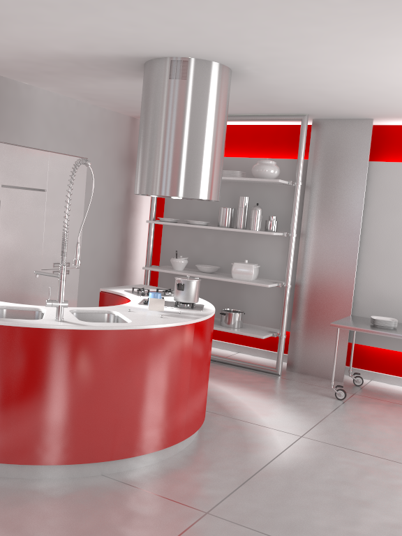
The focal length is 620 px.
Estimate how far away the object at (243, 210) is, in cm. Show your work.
Edges: (244, 196), (240, 229)
Physical size ≈ 33.7 cm
Size in the image = √((244 - 240)² + (229 - 196)²) = 33 px
Depth = focal length × physical size / size in the image = 620 × 33.7 / 33 = 633.2 cm
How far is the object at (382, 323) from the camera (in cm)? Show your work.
Edges: (370, 323), (397, 324)
Physical size ≈ 24.6 cm
Size in the image = √((397 - 370)² + (324 - 323)²) = 27 px
Depth = focal length × physical size / size in the image = 620 × 24.6 / 27 = 564.9 cm
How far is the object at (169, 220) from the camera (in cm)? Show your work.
Edges: (157, 219), (179, 221)
Physical size ≈ 23.4 cm
Size in the image = √((179 - 157)² + (221 - 219)²) = 22 px
Depth = focal length × physical size / size in the image = 620 × 23.4 / 22 = 659.5 cm
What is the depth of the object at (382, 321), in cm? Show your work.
Edges: (370, 319), (397, 322)
Physical size ≈ 24.5 cm
Size in the image = √((397 - 370)² + (322 - 319)²) = 27 px
Depth = focal length × physical size / size in the image = 620 × 24.5 / 27 = 562.6 cm
